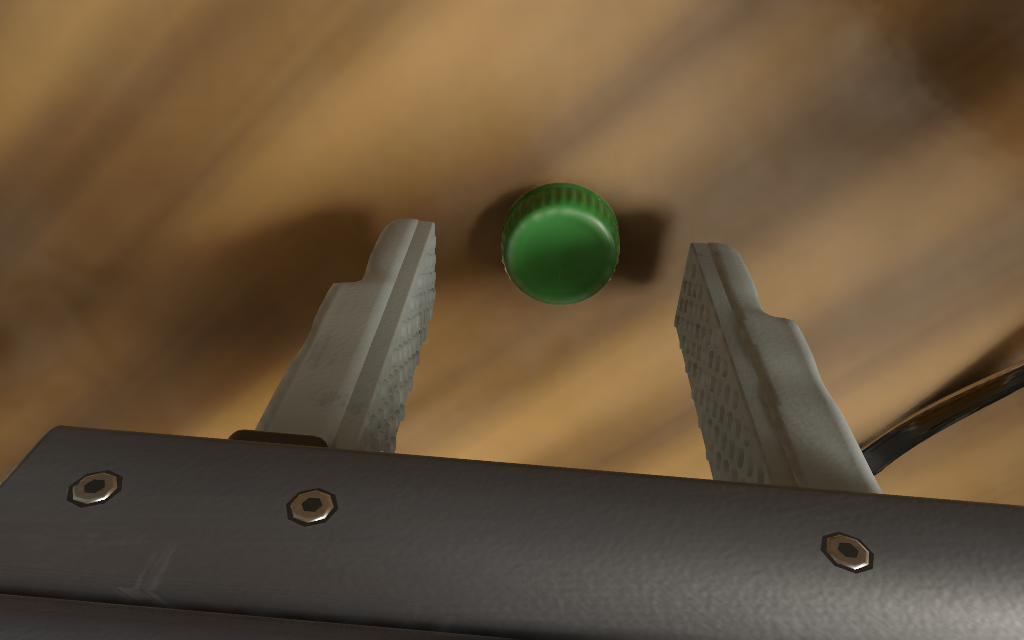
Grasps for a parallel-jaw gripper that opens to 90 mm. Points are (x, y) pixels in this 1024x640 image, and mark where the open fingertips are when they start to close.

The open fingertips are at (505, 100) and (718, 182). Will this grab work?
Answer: No

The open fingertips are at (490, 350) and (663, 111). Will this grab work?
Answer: Yes

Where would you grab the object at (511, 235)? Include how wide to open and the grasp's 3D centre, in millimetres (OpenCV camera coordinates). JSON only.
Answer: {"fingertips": [[455, 238], [668, 236]], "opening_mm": 49, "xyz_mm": [11, -19, 173]}

